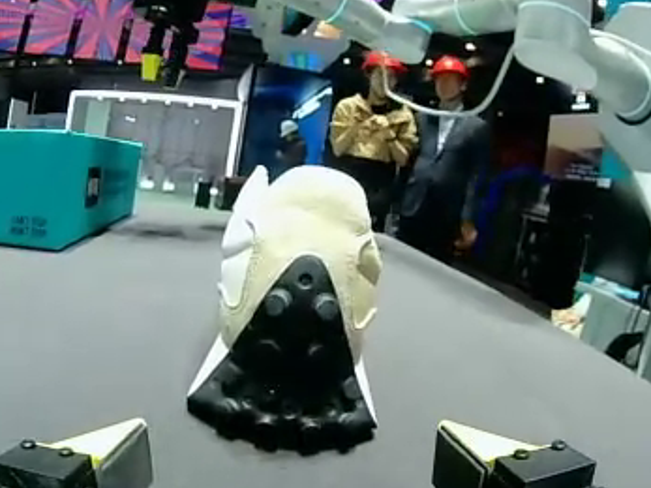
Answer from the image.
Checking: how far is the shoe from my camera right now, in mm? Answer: 160
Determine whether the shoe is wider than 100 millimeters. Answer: nope
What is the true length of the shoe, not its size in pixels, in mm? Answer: 120
